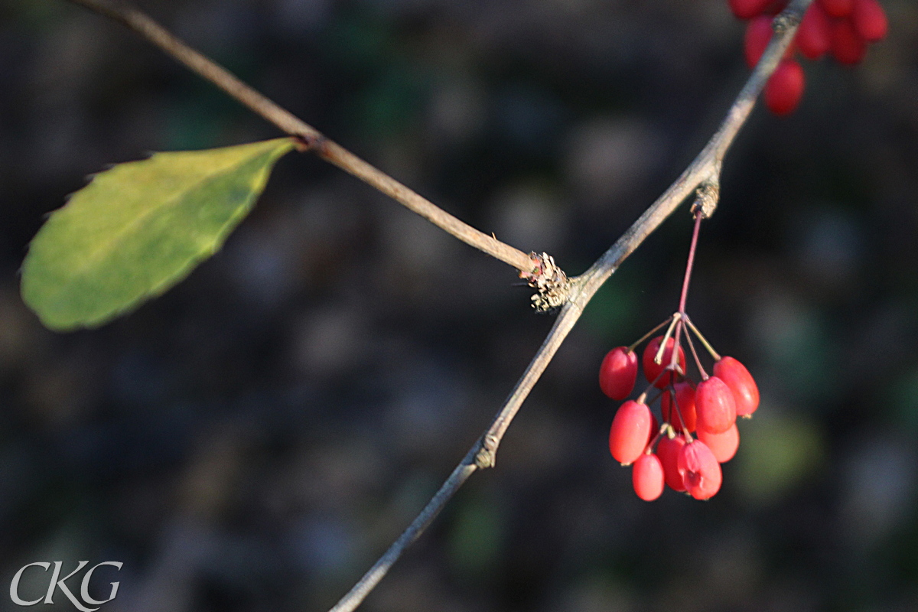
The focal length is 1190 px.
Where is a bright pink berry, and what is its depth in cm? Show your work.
Pixel: (629, 431)
Edge pixels: (621, 463), (637, 402)
Apparent size = √((637 - 621)² + (463 - 402)²) = 63 px
Real size ≈ 1.1 cm
Distance from the camera = focal length · real size / apparent size = 1190 · 1.1 / 63 = 20.8 cm
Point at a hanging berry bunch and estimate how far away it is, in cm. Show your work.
Pixel: (676, 405)
Edge pixels: (674, 488), (696, 207)
Apparent size = √((696 - 674)² + (488 - 207)²) = 282 px
Real size ≈ 4.8 cm
Distance from the camera = focal length · real size / apparent size = 1190 · 4.8 / 282 = 20.3 cm
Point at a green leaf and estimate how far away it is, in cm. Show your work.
Pixel: (141, 231)
Edge pixels: (26, 303), (292, 139)
Apparent size = √((292 - 26)² + (303 - 139)²) = 312 px
Real size ≈ 4.1 cm
Distance from the camera = focal length · real size / apparent size = 1190 · 4.1 / 312 = 15.6 cm
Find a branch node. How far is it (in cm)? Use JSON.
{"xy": [547, 283], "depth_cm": 17.5}
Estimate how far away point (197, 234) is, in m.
0.152
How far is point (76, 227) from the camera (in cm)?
15.8
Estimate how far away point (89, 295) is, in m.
0.154
